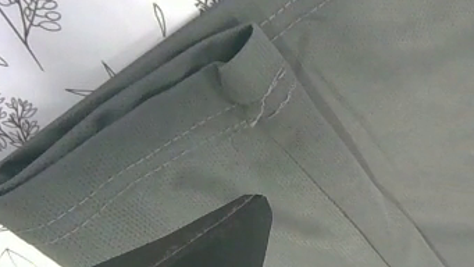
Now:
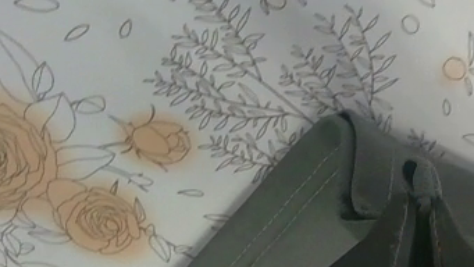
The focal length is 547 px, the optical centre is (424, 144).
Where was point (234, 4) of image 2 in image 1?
out of view
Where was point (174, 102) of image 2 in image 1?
out of view
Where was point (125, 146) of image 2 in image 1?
out of view
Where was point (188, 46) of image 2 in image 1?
out of view
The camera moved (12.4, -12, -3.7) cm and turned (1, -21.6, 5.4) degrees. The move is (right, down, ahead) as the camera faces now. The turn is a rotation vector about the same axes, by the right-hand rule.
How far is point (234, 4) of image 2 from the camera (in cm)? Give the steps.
Match in image 1: out of view, so can't triangulate
Depth by eye ≈ 17.7 cm
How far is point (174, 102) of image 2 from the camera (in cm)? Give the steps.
Match in image 1: out of view, so can't triangulate
Depth by eye ≈ 18.5 cm
